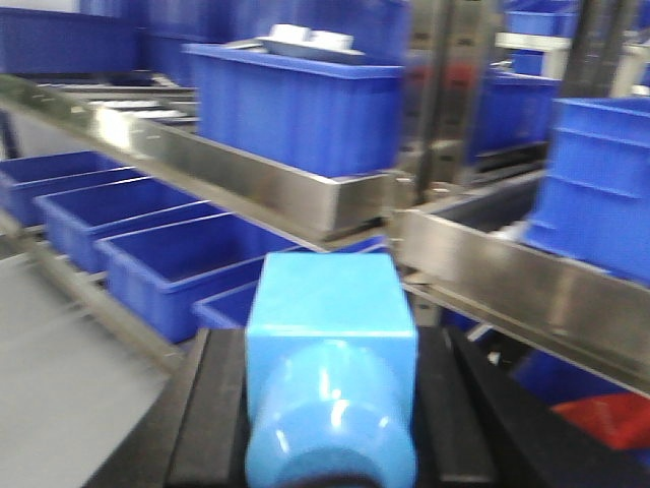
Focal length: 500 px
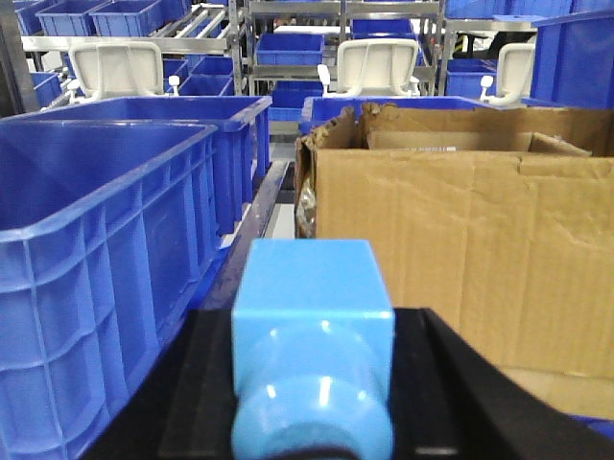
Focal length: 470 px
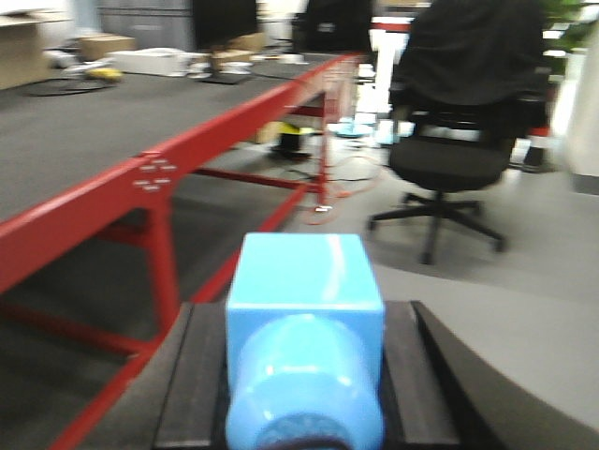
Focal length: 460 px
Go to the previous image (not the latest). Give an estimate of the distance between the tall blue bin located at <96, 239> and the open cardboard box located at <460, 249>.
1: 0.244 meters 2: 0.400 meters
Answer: 1
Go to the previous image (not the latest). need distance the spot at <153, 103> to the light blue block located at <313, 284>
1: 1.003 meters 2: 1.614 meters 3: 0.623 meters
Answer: 1
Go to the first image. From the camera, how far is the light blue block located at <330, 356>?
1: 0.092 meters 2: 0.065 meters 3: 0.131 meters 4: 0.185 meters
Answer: 1
